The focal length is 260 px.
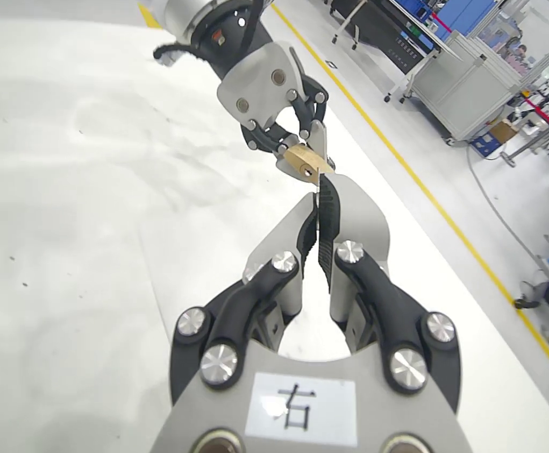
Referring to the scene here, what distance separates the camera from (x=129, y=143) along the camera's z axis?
31.7 cm

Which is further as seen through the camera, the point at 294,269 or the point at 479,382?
the point at 479,382

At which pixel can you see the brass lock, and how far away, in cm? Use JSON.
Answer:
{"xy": [307, 160], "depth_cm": 20.3}

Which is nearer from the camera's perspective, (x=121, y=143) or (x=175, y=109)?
(x=121, y=143)

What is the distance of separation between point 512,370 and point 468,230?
1969mm

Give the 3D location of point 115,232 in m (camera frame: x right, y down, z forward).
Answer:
(-0.158, 0.005, 0.268)

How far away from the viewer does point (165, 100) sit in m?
0.368

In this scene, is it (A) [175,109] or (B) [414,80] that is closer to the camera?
(A) [175,109]

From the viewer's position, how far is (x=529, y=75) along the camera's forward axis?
1903 millimetres

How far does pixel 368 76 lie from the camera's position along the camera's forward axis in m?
2.707

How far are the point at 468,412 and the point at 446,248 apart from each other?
1.697 meters

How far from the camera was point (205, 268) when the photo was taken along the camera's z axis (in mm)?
282

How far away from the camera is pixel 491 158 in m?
3.025

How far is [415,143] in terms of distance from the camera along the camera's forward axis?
7.600 ft

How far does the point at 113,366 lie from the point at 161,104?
1.058ft

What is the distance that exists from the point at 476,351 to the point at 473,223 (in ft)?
7.136

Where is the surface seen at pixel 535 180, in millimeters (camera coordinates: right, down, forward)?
(4196, -689, 3442)

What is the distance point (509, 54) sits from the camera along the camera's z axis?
2.076 metres
